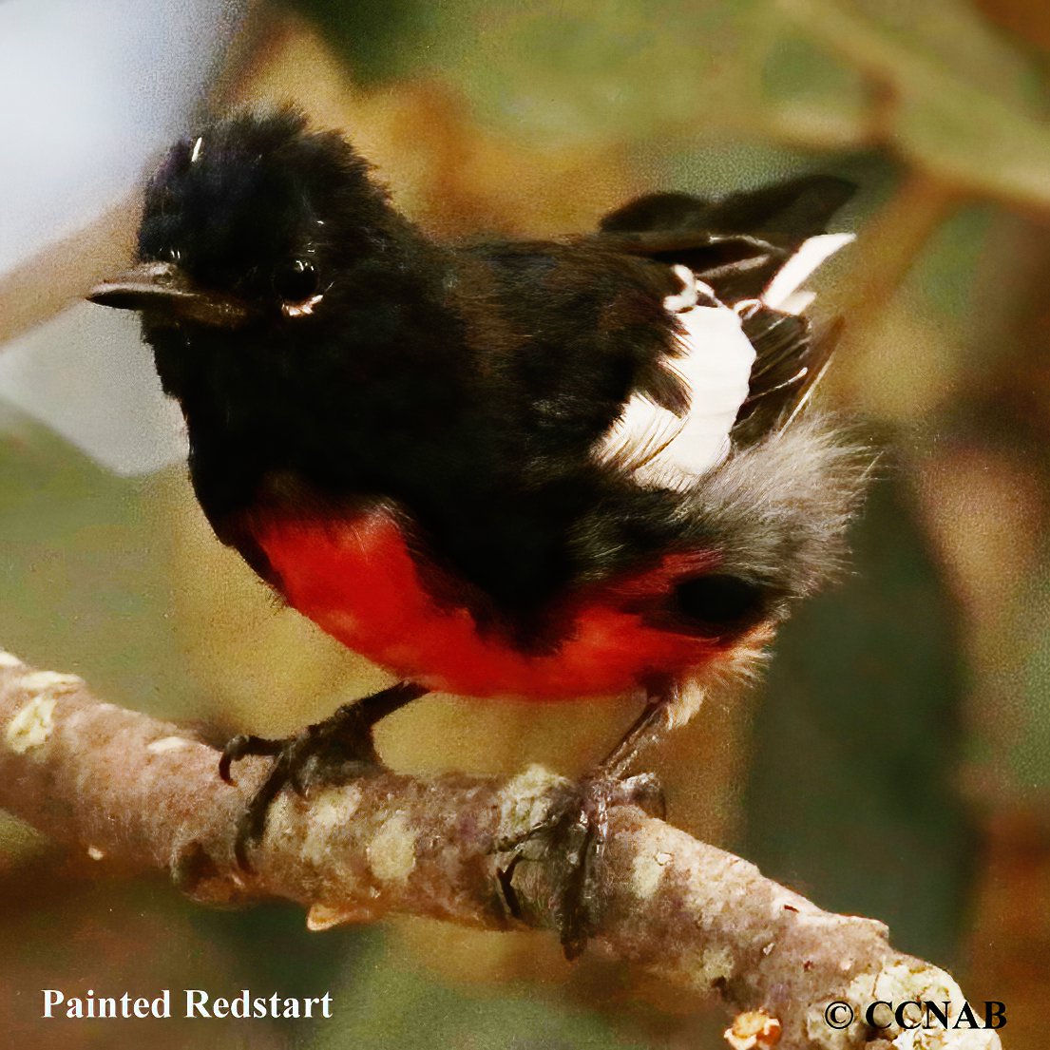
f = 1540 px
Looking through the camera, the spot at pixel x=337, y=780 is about 15.8 cm away.
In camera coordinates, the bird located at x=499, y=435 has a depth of 15.1 cm.
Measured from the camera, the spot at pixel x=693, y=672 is 15.8 cm away.
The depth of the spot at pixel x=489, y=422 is 15.1 cm.
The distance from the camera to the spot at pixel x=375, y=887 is 15.7 cm.
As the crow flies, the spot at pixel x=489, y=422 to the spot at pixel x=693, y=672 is 3.4 cm.
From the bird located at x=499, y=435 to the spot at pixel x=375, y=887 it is 4.8 cm.
